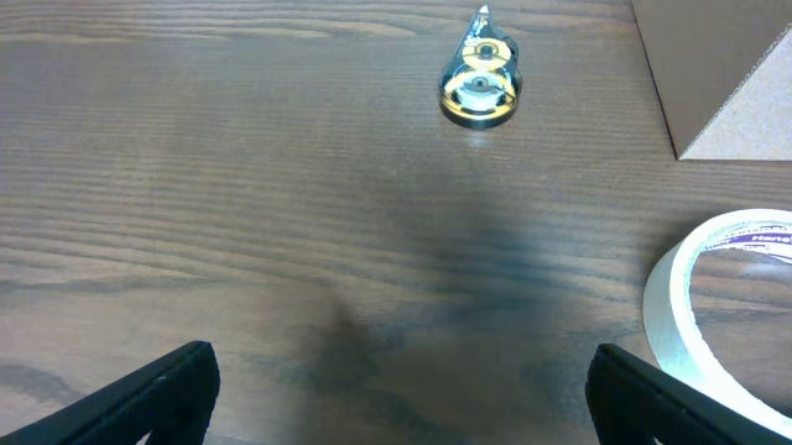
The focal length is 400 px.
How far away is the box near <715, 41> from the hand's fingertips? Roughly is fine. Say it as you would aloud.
nineteen centimetres
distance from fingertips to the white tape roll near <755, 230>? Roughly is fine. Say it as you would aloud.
seventeen centimetres
